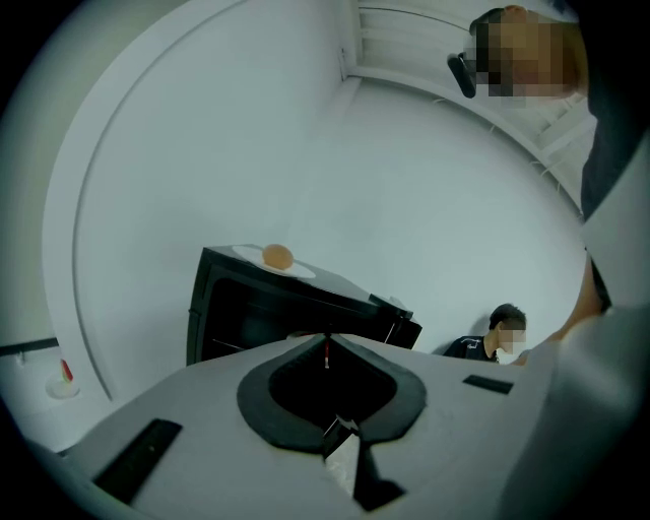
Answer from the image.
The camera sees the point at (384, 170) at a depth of 0.873m.
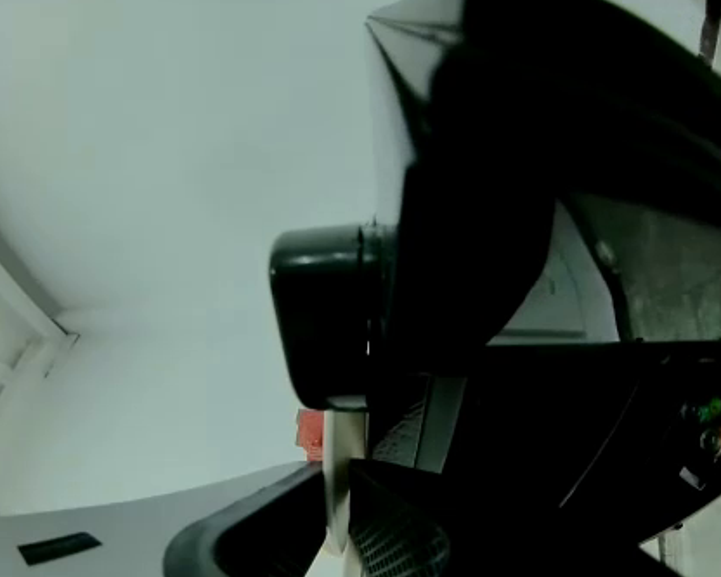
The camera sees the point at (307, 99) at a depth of 0.511m.
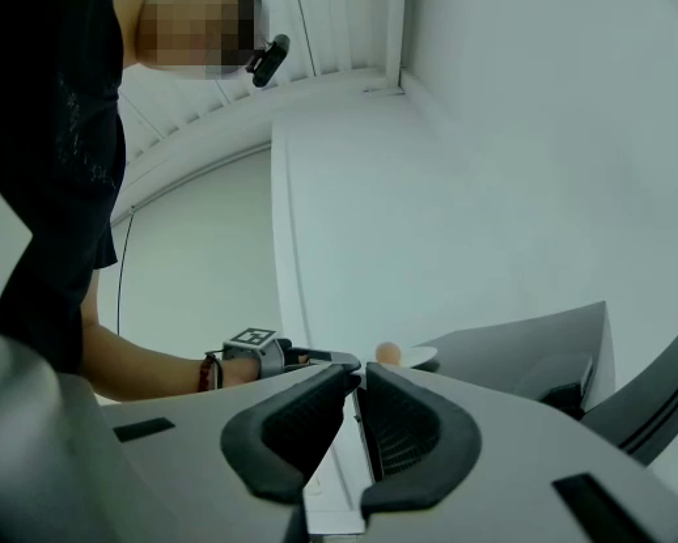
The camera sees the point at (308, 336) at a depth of 0.801m.
